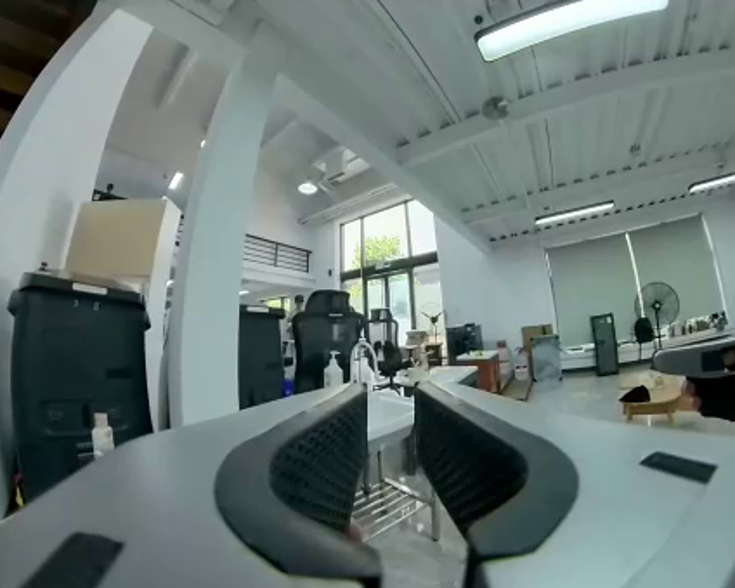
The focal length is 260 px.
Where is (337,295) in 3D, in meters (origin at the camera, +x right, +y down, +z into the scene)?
(-0.210, 0.014, 1.815)

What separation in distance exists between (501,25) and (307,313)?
2.025m

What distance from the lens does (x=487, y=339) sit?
5326 millimetres

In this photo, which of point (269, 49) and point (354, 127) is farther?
point (354, 127)

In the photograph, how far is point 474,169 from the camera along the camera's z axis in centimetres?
271.1

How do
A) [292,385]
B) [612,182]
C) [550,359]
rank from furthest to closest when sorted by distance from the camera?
1. [550,359]
2. [612,182]
3. [292,385]

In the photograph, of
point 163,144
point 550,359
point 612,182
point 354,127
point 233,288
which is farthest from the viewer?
point 163,144

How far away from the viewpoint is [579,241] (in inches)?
174.16

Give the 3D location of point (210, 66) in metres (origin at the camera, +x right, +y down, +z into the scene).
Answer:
(-3.540, -4.711, 4.004)

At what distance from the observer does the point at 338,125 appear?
5.737 feet

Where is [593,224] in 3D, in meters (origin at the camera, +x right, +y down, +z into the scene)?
(4.647, -1.315, 4.155)

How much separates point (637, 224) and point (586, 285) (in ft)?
5.501

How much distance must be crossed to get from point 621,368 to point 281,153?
9.563 metres

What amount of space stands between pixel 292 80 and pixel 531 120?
6.052 ft

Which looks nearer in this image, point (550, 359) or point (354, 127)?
point (354, 127)

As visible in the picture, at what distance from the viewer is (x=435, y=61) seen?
136.0 cm

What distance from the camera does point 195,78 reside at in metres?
4.218

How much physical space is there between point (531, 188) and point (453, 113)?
200.8 cm

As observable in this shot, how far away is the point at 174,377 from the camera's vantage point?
2.809 ft

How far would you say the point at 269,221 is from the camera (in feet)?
24.452

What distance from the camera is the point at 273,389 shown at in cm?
144.5

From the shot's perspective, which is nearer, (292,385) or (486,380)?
(292,385)

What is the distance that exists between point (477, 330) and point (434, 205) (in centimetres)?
317.6
